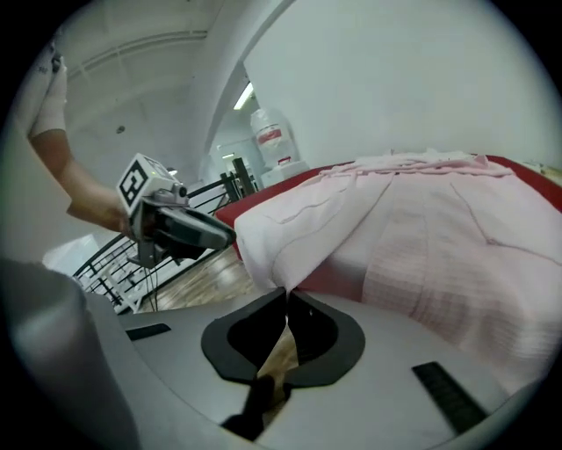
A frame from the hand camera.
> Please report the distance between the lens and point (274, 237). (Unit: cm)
16.5
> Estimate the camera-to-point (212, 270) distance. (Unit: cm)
156.3
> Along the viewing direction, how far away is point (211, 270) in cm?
156.9
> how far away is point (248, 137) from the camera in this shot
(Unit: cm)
385.3
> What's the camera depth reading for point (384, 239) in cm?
11.0
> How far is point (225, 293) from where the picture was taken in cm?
113.5
